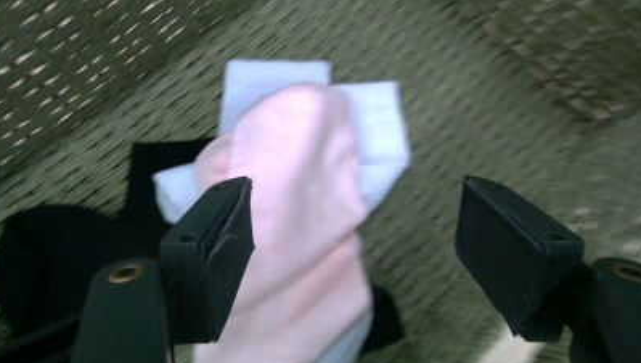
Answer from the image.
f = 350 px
Depth check: is the pink cloth at column 302, row 227 in front of the pale blue cloth at column 378, row 121 from the camera's point of view? Return a boolean. Answer: true
Find the distance between the pink cloth at column 302, row 227 and the pale blue cloth at column 378, row 121. Answer: approximately 107 millimeters
Find the distance between the spot at column 53, row 135 and the spot at column 423, row 150. Answer: approximately 242 millimeters
How far from the spot at column 164, row 84 is the spot at column 212, row 257? Answer: approximately 200 millimeters
From this vantage point, how far off is the spot at column 315, row 212? Answer: approximately 171 millimeters
How far from the camera would you say the spot at column 167, row 37 is? Answer: approximately 229 millimeters
